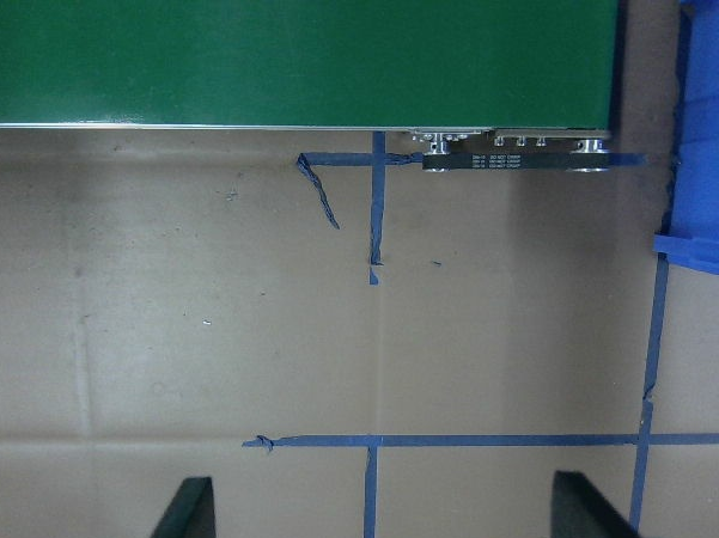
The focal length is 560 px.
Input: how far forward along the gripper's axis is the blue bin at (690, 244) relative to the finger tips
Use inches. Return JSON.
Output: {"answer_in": 10.0}
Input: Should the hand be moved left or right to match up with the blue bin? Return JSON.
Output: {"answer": "right"}
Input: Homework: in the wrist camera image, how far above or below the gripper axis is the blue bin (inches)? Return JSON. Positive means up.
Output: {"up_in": 2.4}
